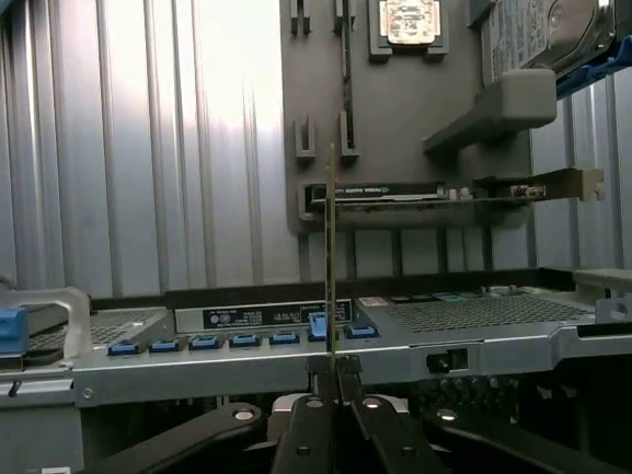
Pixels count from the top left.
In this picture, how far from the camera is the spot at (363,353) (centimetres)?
20.0cm
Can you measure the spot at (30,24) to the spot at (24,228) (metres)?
0.172m
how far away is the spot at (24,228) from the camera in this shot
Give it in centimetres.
35.3cm
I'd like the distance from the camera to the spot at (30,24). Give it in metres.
0.354m
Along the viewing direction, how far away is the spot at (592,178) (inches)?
9.9in
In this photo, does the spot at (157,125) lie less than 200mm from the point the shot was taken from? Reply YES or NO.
NO
